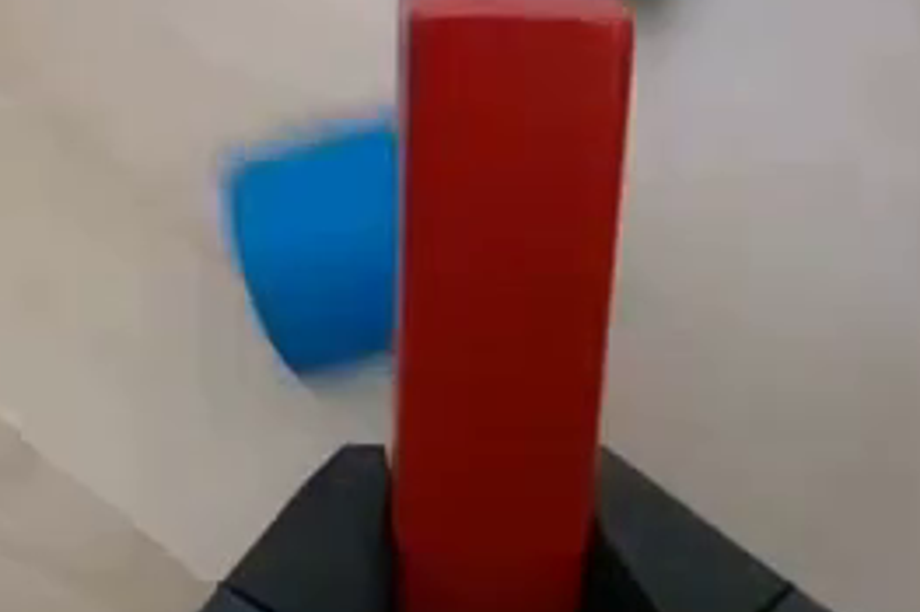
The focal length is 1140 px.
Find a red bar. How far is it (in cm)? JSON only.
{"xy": [515, 47], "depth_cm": 7.0}
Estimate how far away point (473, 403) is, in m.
0.077
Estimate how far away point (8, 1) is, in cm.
20.3
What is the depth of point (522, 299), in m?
0.075
